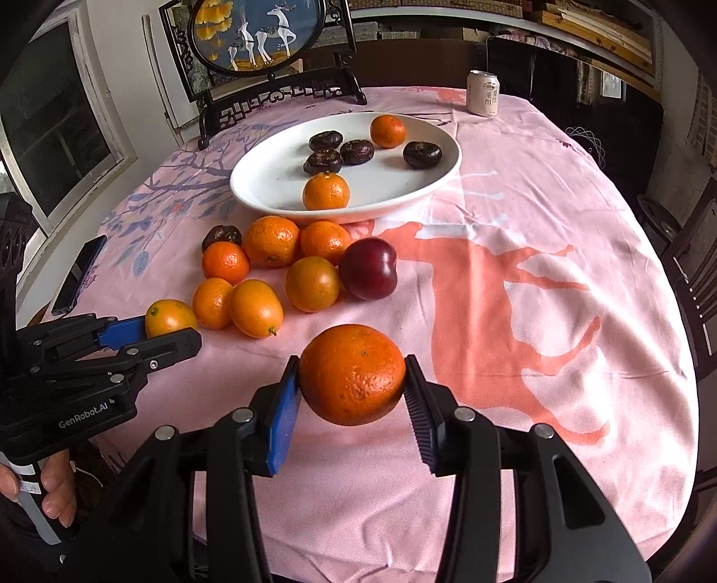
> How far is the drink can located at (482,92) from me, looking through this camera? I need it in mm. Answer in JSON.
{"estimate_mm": 365}
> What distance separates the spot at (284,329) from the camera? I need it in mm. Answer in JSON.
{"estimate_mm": 182}
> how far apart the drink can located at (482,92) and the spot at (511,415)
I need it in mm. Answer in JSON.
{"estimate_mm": 518}
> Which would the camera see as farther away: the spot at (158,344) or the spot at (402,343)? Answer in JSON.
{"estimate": "spot at (402,343)"}
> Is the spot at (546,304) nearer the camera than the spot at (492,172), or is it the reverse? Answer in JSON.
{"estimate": "spot at (546,304)"}
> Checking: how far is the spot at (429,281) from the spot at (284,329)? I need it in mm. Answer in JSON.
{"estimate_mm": 105}
